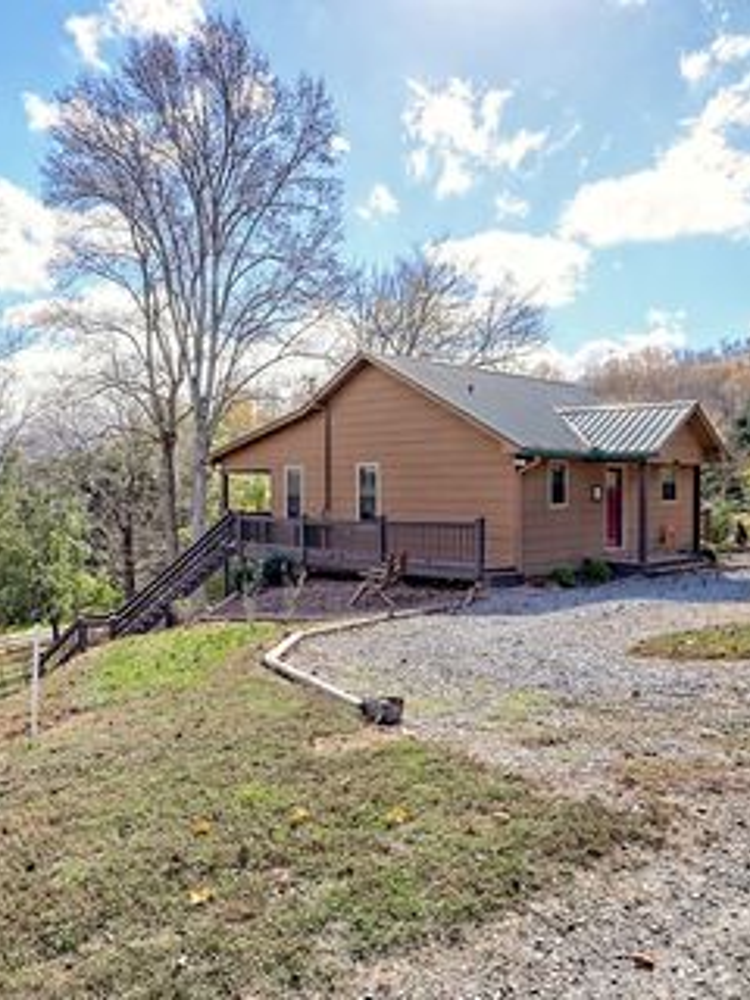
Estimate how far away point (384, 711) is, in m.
6.46
